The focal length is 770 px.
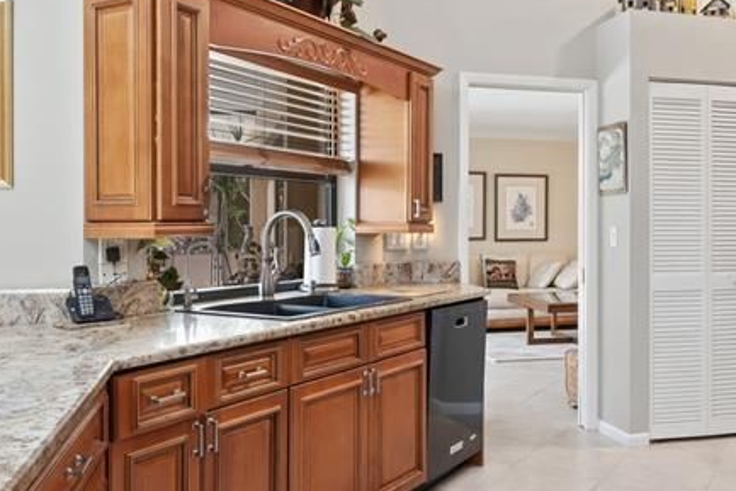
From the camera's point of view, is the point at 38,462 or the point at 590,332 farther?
the point at 590,332

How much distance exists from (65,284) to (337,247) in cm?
134

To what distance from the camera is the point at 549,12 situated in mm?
4568

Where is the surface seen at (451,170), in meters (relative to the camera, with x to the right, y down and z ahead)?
(0.49, -0.43, 4.39)

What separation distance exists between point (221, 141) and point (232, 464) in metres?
1.37

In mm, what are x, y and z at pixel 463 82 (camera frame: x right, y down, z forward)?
(562, -941, 4391)

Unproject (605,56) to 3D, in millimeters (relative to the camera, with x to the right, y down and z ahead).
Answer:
(1386, -1092, 4330)

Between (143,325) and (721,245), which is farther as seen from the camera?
(721,245)

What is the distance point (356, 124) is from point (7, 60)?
1.72 m

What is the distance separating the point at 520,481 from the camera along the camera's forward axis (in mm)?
3623

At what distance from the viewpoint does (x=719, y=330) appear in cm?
416

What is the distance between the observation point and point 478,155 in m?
9.46

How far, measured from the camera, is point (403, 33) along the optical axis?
4257 millimetres

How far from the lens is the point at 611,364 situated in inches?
168

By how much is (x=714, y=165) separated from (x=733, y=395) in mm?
1289

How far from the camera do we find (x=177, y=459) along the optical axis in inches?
84.7

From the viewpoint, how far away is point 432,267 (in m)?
4.30

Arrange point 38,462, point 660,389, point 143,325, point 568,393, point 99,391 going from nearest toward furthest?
1. point 38,462
2. point 99,391
3. point 143,325
4. point 660,389
5. point 568,393

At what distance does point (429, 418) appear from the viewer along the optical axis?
339 centimetres

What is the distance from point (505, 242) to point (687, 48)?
5.54 m

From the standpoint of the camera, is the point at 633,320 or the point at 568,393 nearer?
the point at 633,320

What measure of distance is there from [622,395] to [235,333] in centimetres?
259

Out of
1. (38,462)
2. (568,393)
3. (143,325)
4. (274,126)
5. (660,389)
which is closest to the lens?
(38,462)
